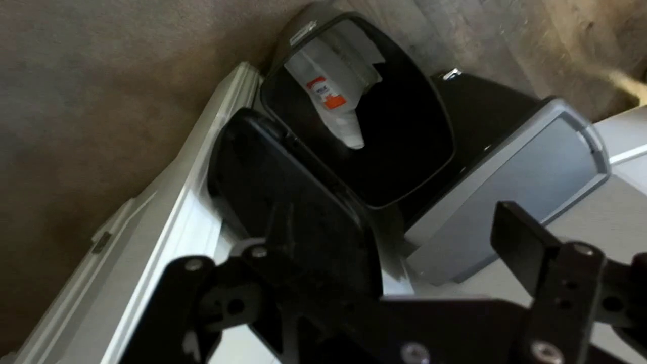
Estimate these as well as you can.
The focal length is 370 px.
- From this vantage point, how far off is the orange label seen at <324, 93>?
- Approximately 101.2 cm.
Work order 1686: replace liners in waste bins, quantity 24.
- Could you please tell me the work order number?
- 1686
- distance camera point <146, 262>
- The depth is 38.6 cm.
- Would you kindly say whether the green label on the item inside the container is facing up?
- The label is orange, not green.
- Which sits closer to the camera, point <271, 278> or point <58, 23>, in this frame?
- Point <271, 278> is the nearer one.
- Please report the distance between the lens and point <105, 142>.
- Depth: 128.4 cm.
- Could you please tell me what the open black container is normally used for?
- Holding trash
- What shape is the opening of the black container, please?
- It is roughly rectangular with rounded corners.
